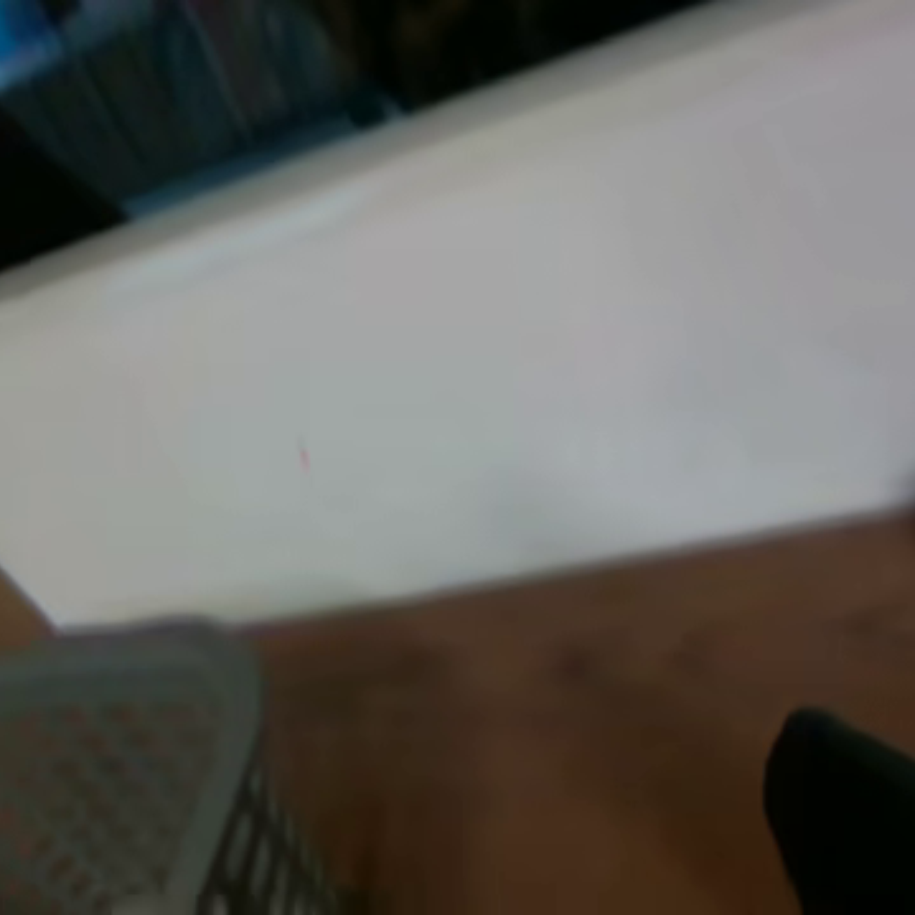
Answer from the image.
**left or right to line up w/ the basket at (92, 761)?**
left

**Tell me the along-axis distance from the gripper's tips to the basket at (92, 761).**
25.8 centimeters

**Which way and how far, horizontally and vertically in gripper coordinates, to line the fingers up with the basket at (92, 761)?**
left 14.6 centimeters and down 27.2 centimeters

